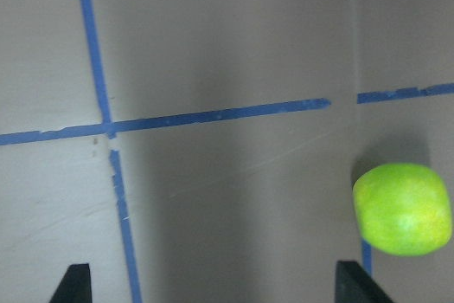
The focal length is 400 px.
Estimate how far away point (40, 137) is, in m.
0.373
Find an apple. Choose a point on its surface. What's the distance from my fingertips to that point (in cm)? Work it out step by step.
Where the fingertips would meet: pixel (210, 271), depth: about 16.0 cm
Apple: pixel (400, 198), depth: about 33.5 cm
Forward = object depth - fingertip depth = 33.5 - 16.0 = 17.5 cm
Right of the fingertips: about 17.3 cm
Down from the fingertips: about 0.2 cm
Total distance = sqrt(forward^2 + right^2 + down^2) = sqrt(17.5^2 + 17.3^2 + 0.2^2) = 24.6 cm
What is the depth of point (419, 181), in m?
0.338
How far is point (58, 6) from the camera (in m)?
0.352
